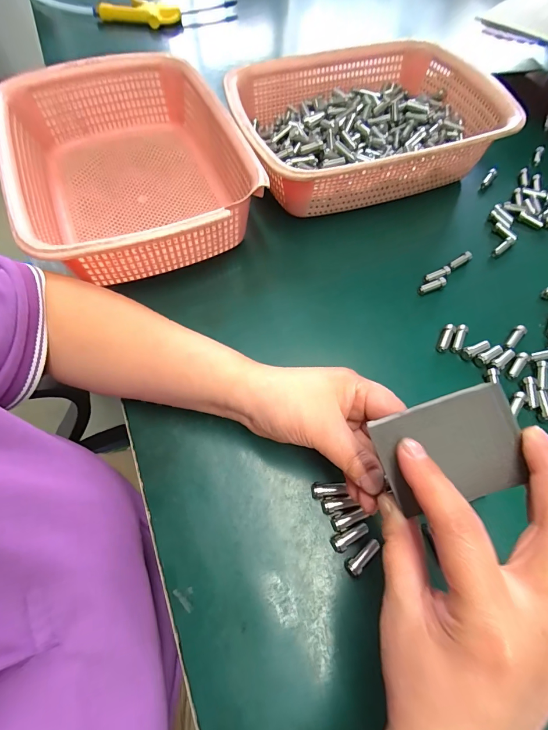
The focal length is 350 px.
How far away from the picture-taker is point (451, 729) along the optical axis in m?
0.133

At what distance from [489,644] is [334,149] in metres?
0.427

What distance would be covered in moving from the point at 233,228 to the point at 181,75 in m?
0.228

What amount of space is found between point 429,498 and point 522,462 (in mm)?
54

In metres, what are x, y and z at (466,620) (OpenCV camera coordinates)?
(0.075, 0.099, 0.136)

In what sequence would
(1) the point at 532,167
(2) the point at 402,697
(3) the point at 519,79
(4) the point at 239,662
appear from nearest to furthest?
(2) the point at 402,697 < (4) the point at 239,662 < (1) the point at 532,167 < (3) the point at 519,79

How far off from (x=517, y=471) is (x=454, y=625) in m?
0.076

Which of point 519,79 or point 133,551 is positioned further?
point 519,79

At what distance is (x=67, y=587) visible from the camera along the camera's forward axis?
18.4cm

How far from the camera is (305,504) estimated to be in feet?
0.849

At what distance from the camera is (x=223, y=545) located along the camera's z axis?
0.244 m

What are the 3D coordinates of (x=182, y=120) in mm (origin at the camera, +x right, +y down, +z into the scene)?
(-119, -320, 458)

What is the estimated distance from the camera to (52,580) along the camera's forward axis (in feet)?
0.590

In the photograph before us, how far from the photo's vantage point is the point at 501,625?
13.0cm

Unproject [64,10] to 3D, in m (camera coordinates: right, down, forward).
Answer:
(-0.390, -0.661, 0.654)

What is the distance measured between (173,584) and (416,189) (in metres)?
0.448

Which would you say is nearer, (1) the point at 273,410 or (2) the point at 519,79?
(1) the point at 273,410

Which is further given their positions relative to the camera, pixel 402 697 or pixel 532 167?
pixel 532 167

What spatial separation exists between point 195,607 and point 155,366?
0.531ft

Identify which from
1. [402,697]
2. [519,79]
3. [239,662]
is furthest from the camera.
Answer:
[519,79]

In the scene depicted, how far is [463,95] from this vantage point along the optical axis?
1.376 ft

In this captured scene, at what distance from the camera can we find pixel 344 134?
0.401m

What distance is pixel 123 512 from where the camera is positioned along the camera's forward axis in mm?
241
